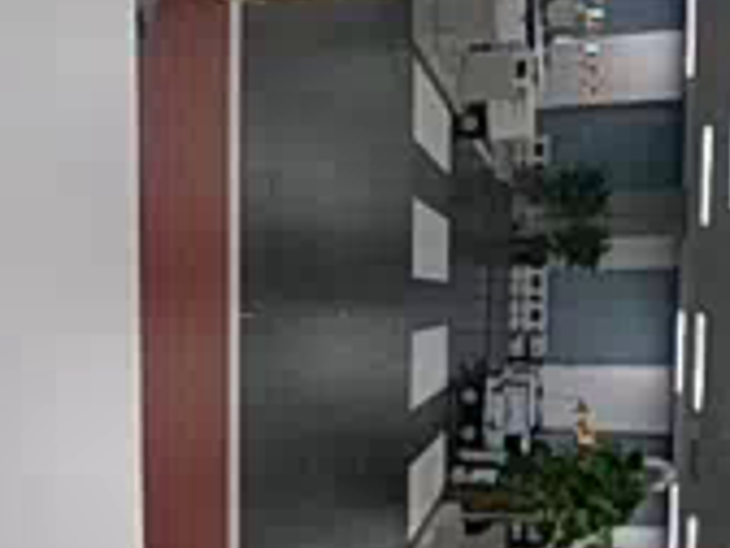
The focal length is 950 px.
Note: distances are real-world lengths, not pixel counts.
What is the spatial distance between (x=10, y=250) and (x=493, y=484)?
8.826m

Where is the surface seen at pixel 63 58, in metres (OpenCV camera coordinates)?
(-0.146, -0.104, 0.449)

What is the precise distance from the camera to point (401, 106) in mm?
6250

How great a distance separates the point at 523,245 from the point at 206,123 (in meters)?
8.486

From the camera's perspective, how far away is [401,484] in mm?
6315

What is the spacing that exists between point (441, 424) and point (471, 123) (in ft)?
8.926

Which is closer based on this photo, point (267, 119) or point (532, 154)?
point (267, 119)

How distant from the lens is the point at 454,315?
28.852 feet

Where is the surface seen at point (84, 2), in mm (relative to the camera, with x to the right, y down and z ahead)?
(-142, -136, 472)

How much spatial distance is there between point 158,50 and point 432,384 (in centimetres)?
542.8

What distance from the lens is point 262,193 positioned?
343.9 centimetres

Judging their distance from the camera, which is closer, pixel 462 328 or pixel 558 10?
pixel 462 328

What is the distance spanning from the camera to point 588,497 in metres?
8.979

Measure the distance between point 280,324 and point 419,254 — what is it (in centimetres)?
343.3

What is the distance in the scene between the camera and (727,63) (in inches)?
392.06

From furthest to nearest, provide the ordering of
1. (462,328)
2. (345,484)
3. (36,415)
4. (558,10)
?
(558,10)
(462,328)
(345,484)
(36,415)

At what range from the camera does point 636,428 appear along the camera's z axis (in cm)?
1083.9

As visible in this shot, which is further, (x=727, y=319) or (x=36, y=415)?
(x=727, y=319)

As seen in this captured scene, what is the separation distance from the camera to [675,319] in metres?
10.591

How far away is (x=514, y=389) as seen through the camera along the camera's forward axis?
10.027 meters

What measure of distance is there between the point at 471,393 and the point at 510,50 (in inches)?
134.76

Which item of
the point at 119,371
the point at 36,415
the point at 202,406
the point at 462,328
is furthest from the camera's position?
the point at 462,328

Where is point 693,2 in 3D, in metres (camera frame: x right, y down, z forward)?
(3.193, -2.667, 10.220)
